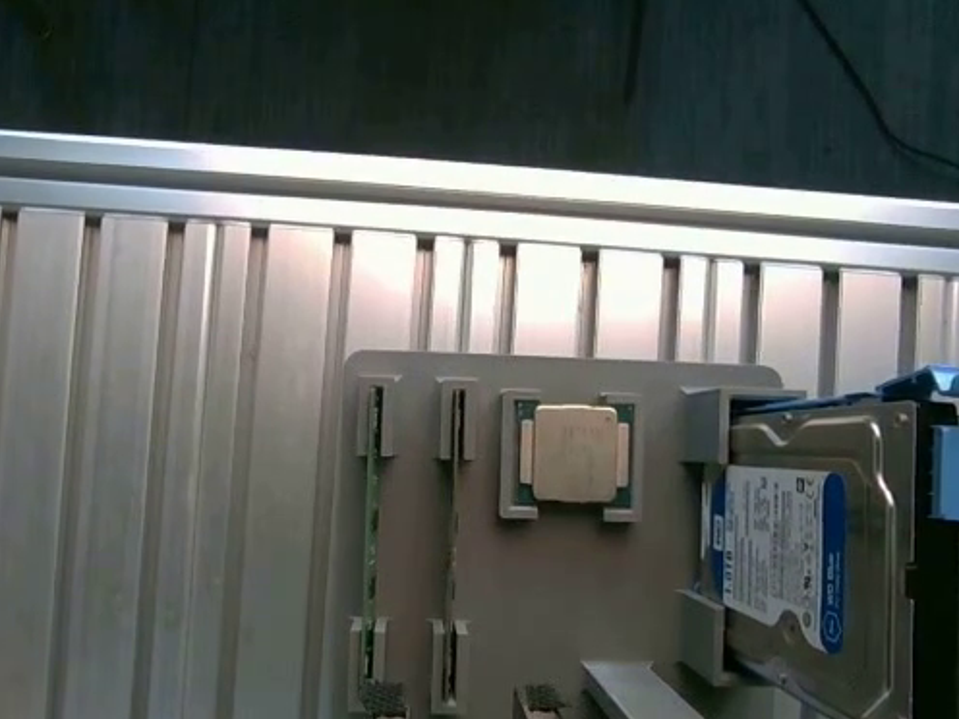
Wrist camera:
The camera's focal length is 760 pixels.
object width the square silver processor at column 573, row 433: 0.038 m
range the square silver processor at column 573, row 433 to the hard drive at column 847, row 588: 0.133 m
